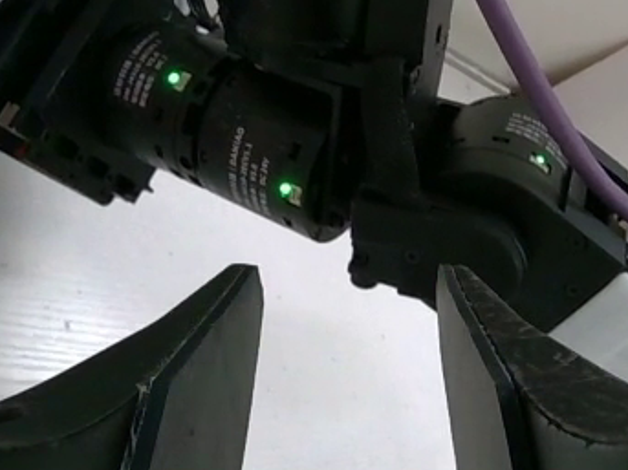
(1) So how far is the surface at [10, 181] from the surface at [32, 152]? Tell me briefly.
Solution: approx 0.105 metres
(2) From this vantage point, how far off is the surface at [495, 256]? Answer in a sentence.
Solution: That's 0.212 metres.
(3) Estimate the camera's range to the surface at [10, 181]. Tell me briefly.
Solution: 0.372 metres, roughly.
